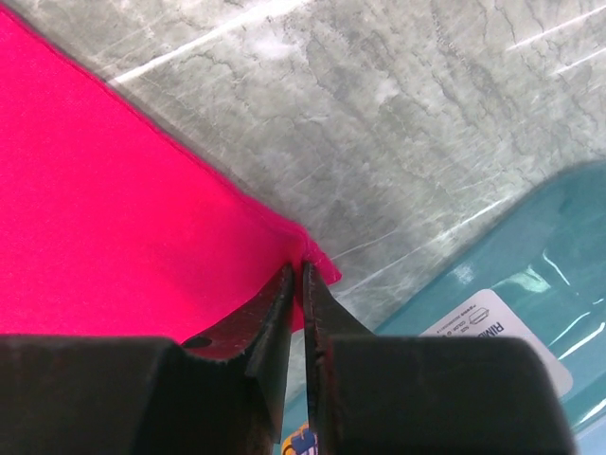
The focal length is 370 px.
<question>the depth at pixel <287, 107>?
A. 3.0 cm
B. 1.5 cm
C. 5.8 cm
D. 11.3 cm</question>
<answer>D.</answer>
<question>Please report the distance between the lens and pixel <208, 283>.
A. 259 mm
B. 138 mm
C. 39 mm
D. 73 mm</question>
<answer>B.</answer>
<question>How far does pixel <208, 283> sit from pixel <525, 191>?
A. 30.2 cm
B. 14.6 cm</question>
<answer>B.</answer>
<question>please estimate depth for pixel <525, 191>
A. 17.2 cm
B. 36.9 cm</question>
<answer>A.</answer>
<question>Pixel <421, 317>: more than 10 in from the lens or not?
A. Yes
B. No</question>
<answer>B.</answer>
